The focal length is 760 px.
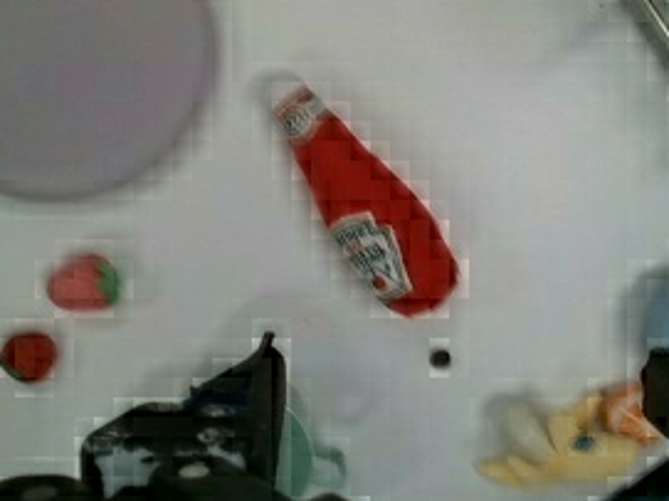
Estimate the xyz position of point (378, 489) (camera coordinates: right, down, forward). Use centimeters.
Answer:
(3.2, 17.1, 55.0)

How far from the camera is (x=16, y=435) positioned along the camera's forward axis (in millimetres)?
533

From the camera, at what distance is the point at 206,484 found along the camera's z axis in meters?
0.10

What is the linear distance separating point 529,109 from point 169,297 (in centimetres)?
28.4

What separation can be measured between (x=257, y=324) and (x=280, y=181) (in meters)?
0.10

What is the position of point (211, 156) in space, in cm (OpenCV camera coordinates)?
(-8.5, -6.5, 52.0)

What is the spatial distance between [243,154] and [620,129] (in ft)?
0.87

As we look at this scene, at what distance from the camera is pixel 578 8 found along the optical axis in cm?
53.1

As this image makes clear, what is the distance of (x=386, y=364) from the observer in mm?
546

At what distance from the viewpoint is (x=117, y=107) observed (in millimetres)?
486

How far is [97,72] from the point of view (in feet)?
1.57

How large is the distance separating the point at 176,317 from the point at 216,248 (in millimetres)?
56

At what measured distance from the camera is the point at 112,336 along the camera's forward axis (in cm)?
52.9

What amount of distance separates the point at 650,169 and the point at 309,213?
9.54 inches

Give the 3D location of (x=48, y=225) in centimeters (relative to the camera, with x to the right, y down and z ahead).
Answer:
(-19.6, -1.7, 51.6)

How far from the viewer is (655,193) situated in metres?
0.55

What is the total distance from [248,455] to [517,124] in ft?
1.52

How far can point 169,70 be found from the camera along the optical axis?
0.48m
